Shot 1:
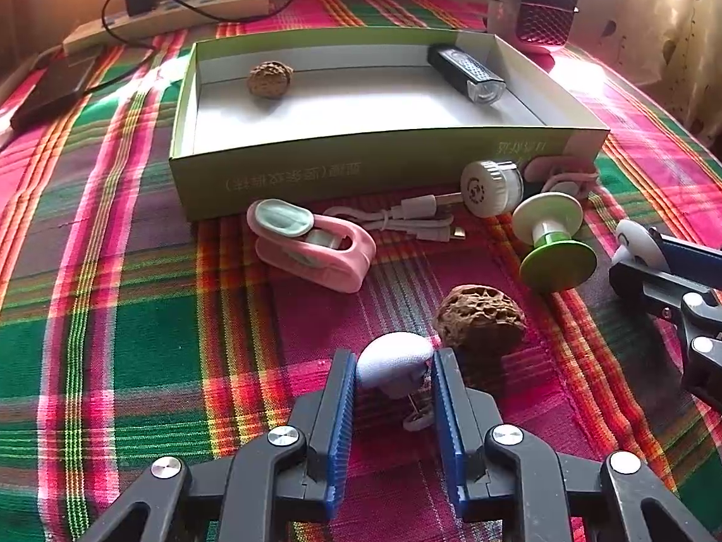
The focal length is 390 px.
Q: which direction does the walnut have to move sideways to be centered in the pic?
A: left
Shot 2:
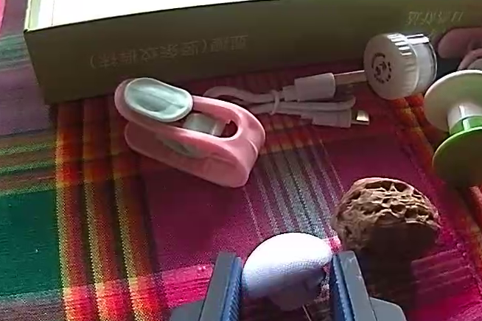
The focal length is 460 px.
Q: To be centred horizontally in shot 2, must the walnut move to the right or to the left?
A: left
